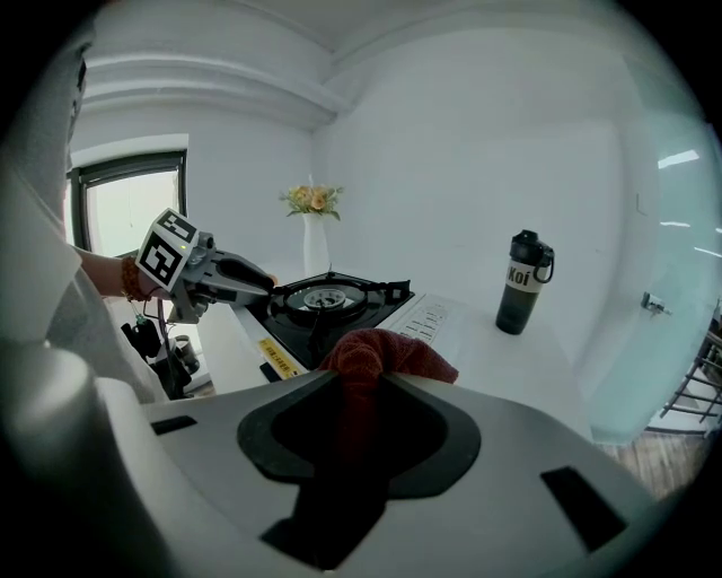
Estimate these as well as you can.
* **the stove @ (329, 299) distance from the cloth @ (384, 353) (mm):** 186
* **spatial distance the spot at (248, 226) to the spot at (265, 143) (mm):** 700
* **the stove @ (329, 299) distance to camera (mm):** 284
* **the cloth @ (384, 353) distance to camera (mm):** 112
* **the spot at (482, 229) to the spot at (311, 206) dist (mm):** 821
* **farthest of the spot at (311, 206) and the spot at (354, 344):** spot at (311, 206)
